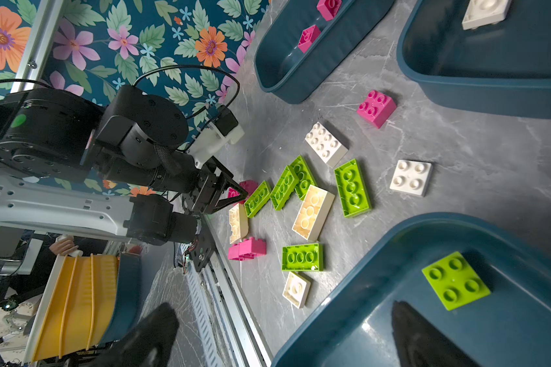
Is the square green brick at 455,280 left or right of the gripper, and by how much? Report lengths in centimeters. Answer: right 13.6 cm
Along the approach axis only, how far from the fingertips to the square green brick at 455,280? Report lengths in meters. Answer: 0.057 m
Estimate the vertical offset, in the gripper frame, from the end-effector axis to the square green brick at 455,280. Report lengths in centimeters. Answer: down 4.8 cm
